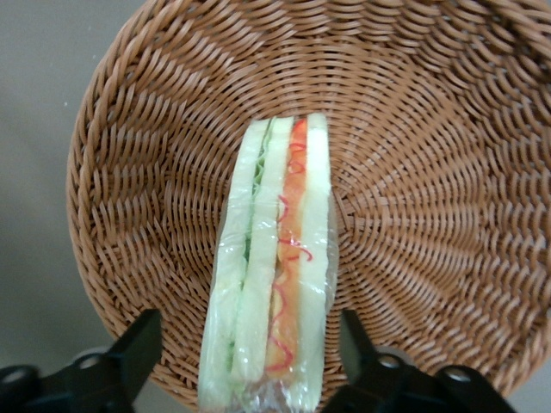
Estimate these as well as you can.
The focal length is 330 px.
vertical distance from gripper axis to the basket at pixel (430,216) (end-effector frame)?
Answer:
4.0 cm up
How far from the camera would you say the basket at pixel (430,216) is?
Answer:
21.5 cm
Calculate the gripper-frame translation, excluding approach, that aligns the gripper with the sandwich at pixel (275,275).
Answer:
1.1 cm right, 2.8 cm up
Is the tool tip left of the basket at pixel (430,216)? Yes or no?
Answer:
yes
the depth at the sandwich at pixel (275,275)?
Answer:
14.1 cm
